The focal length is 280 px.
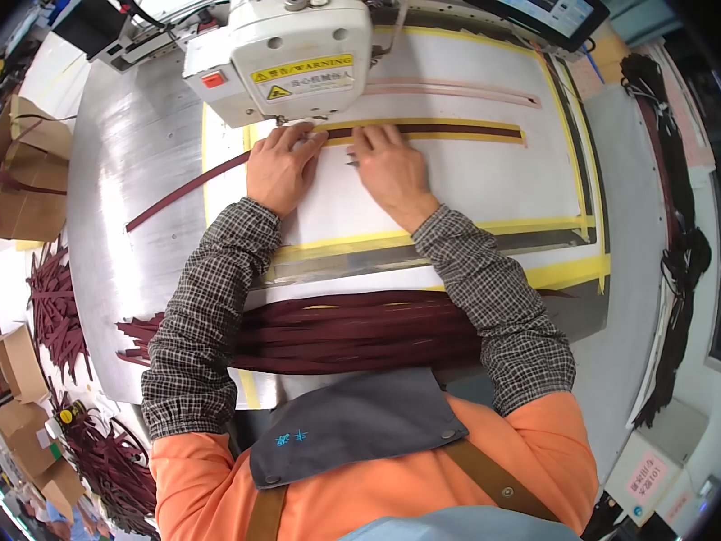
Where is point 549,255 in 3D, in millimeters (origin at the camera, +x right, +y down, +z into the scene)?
(359, -32, 436)

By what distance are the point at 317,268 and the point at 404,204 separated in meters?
0.159

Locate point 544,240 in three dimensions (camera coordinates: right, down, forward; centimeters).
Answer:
(35.1, -6.1, 44.1)

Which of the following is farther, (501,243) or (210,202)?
(501,243)

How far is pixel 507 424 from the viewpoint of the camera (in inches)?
8.98

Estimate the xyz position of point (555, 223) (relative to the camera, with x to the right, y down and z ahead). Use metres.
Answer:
(0.378, -0.095, 0.431)

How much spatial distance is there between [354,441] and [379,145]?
14.03 inches

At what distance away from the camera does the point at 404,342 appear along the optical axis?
0.408 m

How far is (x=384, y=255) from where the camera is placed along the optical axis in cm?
42.2

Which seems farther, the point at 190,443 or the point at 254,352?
the point at 254,352

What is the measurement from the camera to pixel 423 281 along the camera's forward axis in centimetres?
41.6

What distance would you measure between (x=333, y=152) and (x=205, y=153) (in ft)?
0.706

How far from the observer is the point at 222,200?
0.383 m

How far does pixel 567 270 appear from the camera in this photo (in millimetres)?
430

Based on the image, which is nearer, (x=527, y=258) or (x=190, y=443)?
(x=190, y=443)

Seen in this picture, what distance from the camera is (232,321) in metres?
0.329

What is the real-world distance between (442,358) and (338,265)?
0.229 meters

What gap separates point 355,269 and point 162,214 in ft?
1.134

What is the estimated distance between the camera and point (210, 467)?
0.637 feet

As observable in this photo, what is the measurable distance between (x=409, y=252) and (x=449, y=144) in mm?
192

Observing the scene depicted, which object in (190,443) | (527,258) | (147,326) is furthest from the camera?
(527,258)

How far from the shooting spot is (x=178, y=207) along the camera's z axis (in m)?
0.376

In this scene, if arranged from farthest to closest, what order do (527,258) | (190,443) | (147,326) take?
(527,258), (147,326), (190,443)
